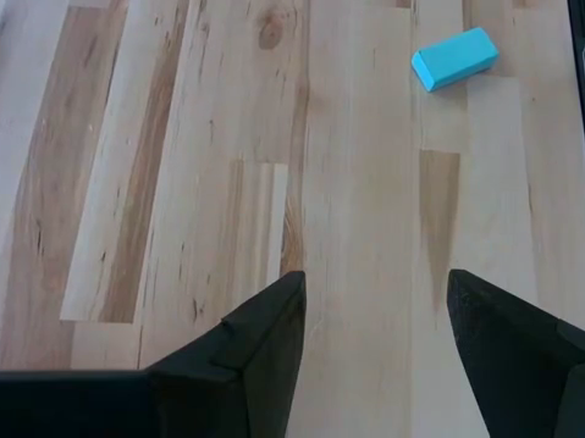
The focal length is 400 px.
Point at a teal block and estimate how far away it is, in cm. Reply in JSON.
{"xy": [461, 55], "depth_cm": 30.1}
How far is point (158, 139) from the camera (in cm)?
27.8
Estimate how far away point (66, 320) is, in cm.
24.4
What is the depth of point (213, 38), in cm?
30.3
